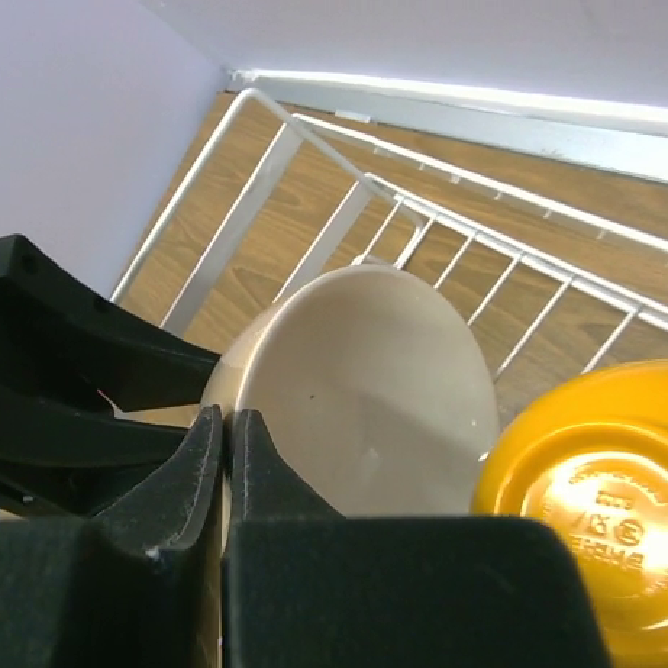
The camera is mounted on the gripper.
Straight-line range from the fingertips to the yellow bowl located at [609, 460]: 8.4cm.
